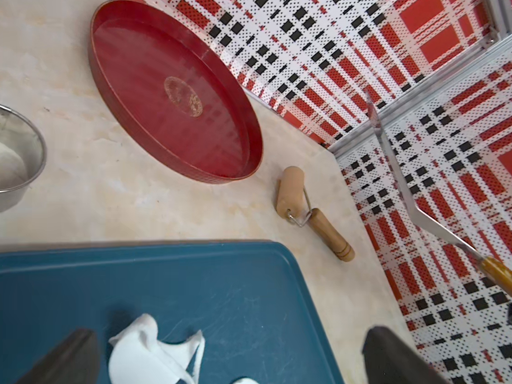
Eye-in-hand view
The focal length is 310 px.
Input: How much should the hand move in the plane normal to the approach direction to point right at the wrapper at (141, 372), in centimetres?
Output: 6.2 cm left, then 13.1 cm down
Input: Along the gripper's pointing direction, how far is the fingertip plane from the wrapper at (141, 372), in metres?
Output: 0.073 m
